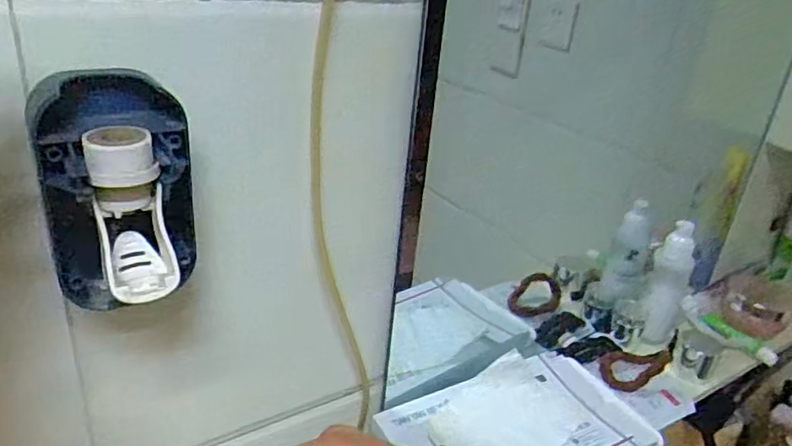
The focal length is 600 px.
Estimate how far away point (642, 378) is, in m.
0.58
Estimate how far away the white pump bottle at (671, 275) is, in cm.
63.2
